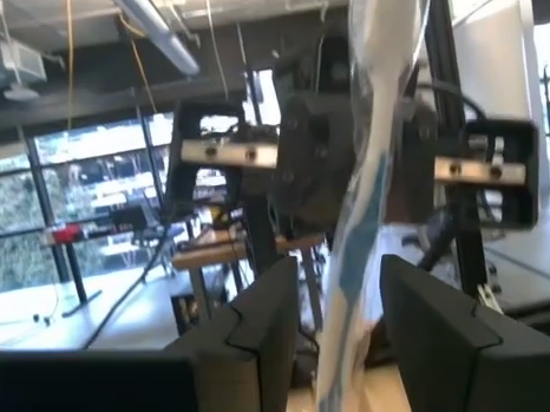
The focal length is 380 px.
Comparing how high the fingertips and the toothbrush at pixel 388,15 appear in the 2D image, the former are lower.
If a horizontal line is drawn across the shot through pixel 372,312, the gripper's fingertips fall above it.
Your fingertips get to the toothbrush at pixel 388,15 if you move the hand 1.1 centimetres right, 6.7 centimetres up and 1.2 centimetres forward.
